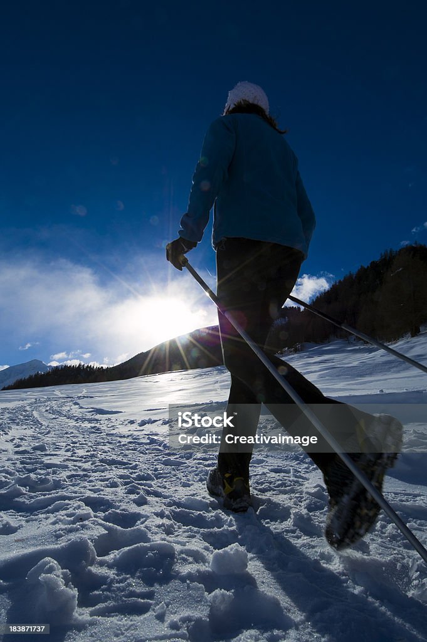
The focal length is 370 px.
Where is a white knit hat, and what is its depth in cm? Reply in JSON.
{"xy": [247, 95], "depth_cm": 156.5}
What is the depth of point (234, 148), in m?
1.379
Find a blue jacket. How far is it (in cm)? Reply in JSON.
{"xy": [248, 185], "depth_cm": 133.8}
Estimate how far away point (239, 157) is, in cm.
138.3
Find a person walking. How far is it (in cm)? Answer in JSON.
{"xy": [256, 303], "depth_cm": 129.9}
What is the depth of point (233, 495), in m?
1.231
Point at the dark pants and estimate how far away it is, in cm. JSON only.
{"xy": [251, 378], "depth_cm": 121.0}
